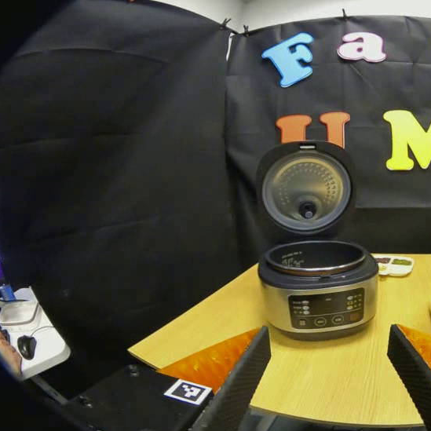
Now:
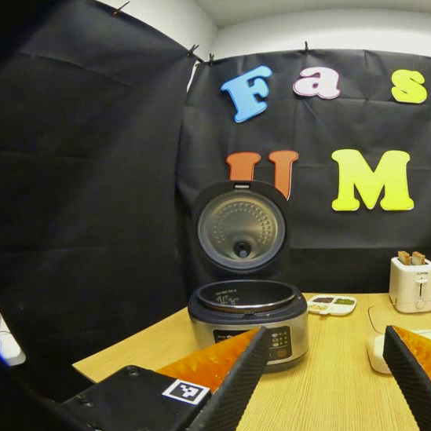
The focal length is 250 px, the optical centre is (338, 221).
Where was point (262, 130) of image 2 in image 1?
[310, 94]
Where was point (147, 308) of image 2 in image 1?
[200, 275]
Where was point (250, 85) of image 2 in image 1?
[292, 52]
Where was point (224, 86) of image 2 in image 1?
[265, 54]
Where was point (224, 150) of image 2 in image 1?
[273, 114]
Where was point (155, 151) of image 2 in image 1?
[200, 121]
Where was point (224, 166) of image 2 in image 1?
[274, 129]
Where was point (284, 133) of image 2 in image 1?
[333, 95]
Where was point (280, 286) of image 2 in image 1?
[349, 247]
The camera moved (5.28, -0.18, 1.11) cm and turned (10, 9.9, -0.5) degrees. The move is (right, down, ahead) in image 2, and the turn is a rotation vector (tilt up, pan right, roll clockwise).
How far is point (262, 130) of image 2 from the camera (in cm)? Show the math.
In image 1: (310, 94)
Lens distortion: too large to triangulate
Depth: about 106.8 cm
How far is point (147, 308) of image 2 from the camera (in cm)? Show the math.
In image 1: (200, 275)
Lens distortion: too large to triangulate
Depth: about 76.4 cm
